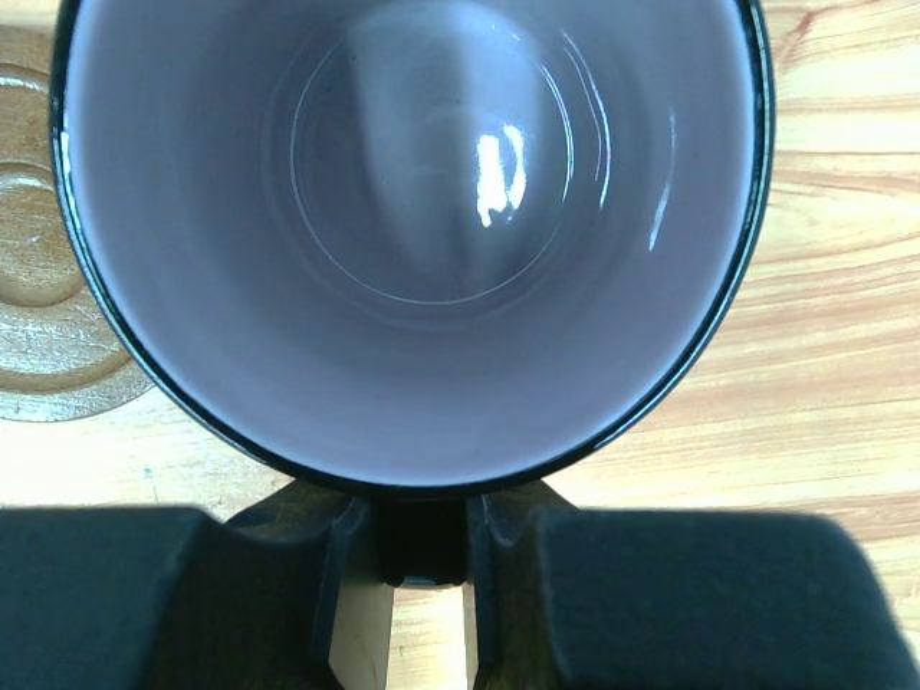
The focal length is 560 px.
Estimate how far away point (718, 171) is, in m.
0.076
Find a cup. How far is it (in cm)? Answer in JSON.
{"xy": [417, 243], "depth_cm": 14.0}
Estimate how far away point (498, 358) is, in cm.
10.0
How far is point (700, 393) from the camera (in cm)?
19.5
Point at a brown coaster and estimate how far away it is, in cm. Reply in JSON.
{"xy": [65, 365], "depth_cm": 16.5}
